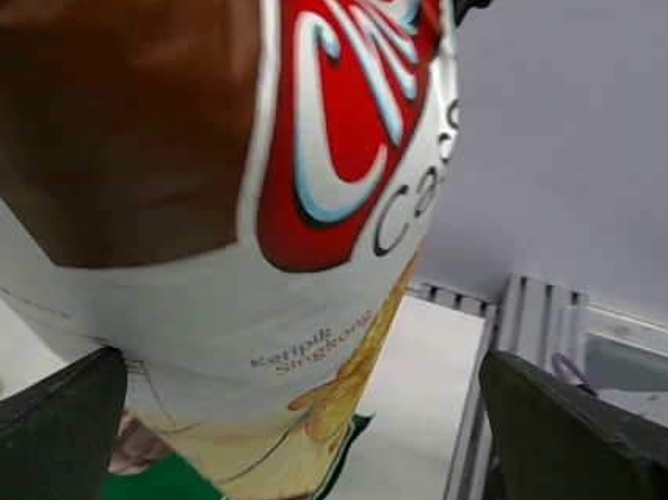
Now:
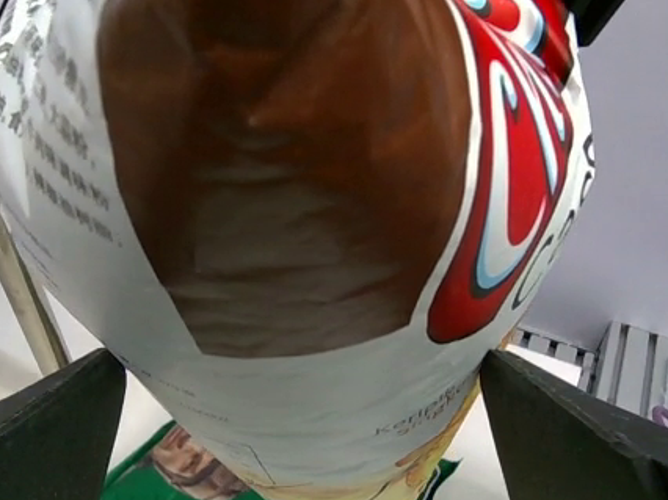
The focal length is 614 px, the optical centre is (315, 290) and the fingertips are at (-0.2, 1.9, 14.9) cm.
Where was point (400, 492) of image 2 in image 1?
[305, 445]
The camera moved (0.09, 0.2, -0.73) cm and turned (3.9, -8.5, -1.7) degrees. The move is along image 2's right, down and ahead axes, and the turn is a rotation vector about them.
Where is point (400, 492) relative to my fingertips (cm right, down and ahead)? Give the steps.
Same point in image 1: (305, 445)
Lens distortion: small
Without the rotation = (305, 445) rotated by (-3.9, 8.5, 1.7) degrees = (392, 493)
Shift in x = 392 − 400 = -8 px, too small to triangulate
Depth by eye ≈ 17.8 cm
Right of the camera = (x − centre x) × depth / focal length = (400 − 315) × 17.8 / 614 = 2.5 cm
Down from the camera = (y − centre y) × depth / focal length = (492 − 290) × 17.8 / 614 = 5.9 cm
Offset = (right, down, depth) − fingertips = (2.5, 5.9, 17.8) − (-0.2, 1.9, 14.9) = (2.7, 4.0, 2.9) cm
Between the fingers? no
